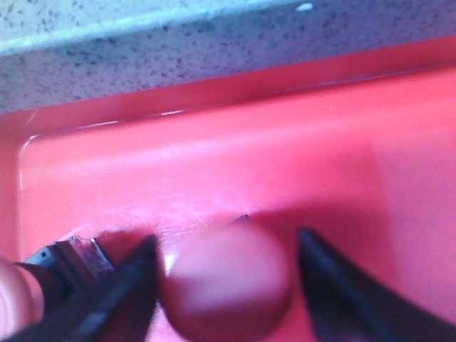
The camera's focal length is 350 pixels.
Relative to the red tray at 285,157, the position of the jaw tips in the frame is lower.
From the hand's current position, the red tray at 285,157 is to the right.
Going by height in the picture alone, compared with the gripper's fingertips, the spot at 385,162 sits higher.
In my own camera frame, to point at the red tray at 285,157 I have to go up.
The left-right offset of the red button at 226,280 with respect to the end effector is 2 mm left.
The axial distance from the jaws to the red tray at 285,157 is 65 mm.
